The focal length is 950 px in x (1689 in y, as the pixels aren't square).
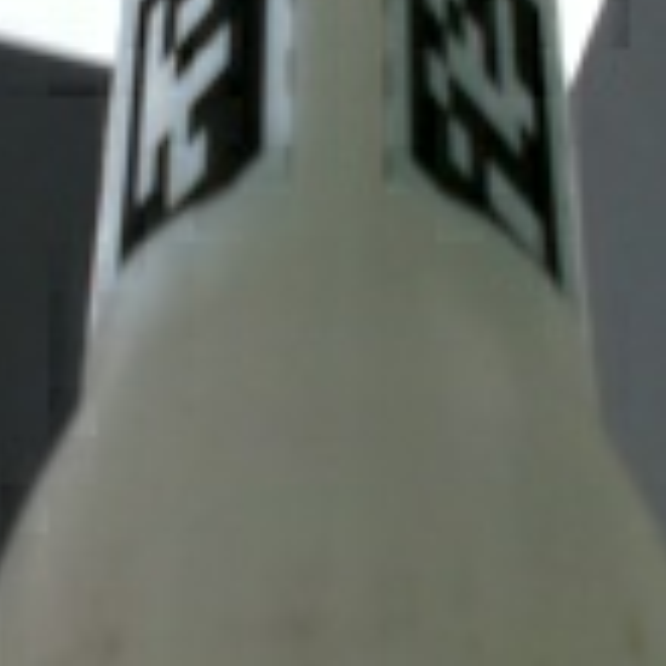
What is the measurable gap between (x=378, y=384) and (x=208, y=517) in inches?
0.51

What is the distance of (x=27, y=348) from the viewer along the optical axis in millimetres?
264

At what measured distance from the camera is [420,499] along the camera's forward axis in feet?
0.215

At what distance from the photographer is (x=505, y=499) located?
2.67 inches

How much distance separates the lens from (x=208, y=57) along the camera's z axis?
0.271 ft

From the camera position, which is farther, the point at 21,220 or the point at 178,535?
the point at 21,220

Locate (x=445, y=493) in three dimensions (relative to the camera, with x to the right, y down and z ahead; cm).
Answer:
(0.7, 0.6, 6.6)

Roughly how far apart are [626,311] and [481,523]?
0.218 m

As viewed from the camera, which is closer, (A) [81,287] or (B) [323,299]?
(B) [323,299]

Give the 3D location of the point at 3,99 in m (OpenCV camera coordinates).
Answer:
(-0.078, -0.031, 0.220)

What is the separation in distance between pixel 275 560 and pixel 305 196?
0.060 feet

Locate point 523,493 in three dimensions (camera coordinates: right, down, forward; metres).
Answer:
(0.013, 0.006, 0.069)

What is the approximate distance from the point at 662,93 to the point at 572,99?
0.071 ft

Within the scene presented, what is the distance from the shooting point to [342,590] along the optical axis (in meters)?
0.062

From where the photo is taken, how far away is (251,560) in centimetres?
6.3

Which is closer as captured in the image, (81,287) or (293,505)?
(293,505)

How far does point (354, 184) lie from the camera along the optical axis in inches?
2.95

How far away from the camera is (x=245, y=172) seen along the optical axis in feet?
0.250

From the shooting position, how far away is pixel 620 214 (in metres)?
0.253
